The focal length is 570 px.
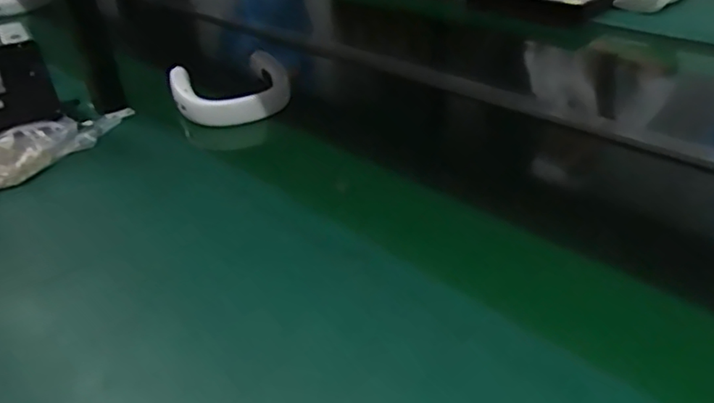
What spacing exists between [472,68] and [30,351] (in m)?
1.416

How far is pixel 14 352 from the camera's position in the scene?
21.28 inches

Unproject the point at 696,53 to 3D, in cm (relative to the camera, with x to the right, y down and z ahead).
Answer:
(88.9, -38.7, 147.2)

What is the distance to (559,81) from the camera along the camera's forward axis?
1829mm

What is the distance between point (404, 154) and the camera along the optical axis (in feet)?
5.418

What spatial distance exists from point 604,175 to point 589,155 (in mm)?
98

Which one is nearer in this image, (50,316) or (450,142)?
(50,316)

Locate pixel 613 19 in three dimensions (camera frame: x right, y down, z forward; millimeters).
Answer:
(605, -429, 1331)

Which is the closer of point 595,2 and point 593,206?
point 595,2

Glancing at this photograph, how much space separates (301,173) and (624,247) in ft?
4.576

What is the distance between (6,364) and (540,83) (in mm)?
1744

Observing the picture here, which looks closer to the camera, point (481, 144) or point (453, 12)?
point (453, 12)

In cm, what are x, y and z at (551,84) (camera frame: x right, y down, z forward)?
(63.8, -38.3, 185.6)

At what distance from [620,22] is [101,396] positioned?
1.339m

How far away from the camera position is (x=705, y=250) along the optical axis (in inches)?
71.20

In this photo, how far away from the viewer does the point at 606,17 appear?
1.330 m

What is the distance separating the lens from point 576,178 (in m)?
1.851

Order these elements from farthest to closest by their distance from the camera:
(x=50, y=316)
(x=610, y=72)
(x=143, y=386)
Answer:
(x=610, y=72)
(x=50, y=316)
(x=143, y=386)

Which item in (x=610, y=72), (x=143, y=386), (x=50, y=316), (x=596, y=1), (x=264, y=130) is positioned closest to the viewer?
(x=143, y=386)

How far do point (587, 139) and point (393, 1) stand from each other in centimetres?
74.2

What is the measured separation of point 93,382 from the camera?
504mm

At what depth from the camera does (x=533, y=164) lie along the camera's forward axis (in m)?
1.838

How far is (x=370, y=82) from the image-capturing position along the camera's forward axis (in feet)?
4.894
